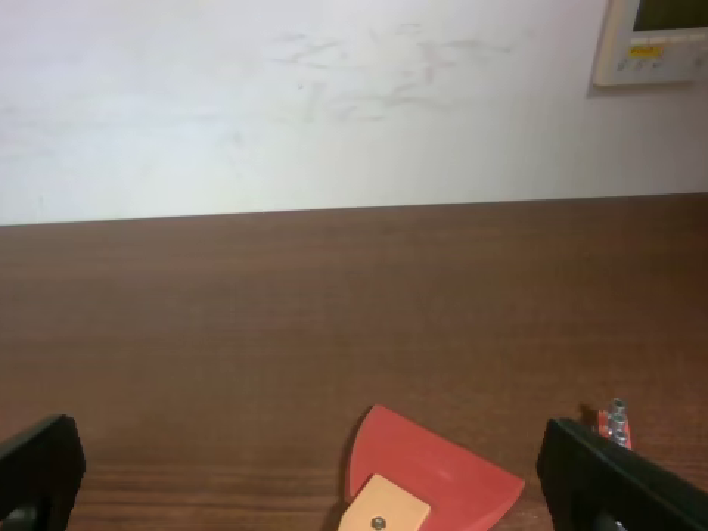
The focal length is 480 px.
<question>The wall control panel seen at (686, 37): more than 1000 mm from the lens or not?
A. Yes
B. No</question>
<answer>B.</answer>
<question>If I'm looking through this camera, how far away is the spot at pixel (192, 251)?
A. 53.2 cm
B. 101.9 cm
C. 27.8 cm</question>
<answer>A.</answer>
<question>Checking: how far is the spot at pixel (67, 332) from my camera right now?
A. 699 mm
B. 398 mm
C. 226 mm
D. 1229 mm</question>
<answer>B.</answer>
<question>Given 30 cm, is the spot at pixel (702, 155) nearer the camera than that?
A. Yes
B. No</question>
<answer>B.</answer>
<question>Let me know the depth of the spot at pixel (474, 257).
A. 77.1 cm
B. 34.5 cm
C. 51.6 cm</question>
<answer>C.</answer>
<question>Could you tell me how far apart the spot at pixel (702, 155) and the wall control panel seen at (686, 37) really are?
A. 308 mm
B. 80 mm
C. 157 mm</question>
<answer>C.</answer>
